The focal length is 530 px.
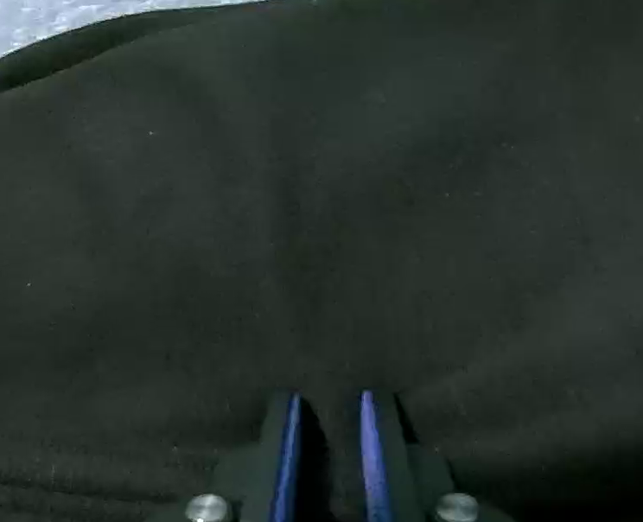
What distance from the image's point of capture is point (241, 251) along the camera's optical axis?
0.119 metres

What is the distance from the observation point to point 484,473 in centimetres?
9.3

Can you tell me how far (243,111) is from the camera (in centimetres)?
13.3

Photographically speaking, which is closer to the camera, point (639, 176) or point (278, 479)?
point (278, 479)

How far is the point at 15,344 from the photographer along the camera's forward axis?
113mm

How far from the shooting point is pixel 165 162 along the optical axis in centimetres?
13.1

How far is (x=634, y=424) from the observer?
0.283 ft

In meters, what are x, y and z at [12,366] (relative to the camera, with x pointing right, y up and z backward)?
(-0.075, -0.025, -0.111)

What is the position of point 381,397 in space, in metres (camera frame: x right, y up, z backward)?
(0.012, -0.027, -0.103)

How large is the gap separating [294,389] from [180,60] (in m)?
0.100

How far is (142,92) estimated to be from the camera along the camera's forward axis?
14.1 cm

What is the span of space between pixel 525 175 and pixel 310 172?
0.164ft

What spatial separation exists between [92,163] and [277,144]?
0.169 feet

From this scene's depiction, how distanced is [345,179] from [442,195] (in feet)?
0.073

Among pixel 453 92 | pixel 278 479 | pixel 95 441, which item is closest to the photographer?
pixel 278 479

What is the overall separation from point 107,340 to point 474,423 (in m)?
0.082

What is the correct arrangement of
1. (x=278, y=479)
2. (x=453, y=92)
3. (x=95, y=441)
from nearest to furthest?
(x=278, y=479)
(x=95, y=441)
(x=453, y=92)

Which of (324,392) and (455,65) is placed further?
(455,65)

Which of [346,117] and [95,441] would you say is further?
[346,117]

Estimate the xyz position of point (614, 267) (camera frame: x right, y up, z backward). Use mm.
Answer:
(63, -1, -102)

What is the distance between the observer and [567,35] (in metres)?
0.125

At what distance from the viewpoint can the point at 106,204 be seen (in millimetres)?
127

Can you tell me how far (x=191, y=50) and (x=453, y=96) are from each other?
0.077m
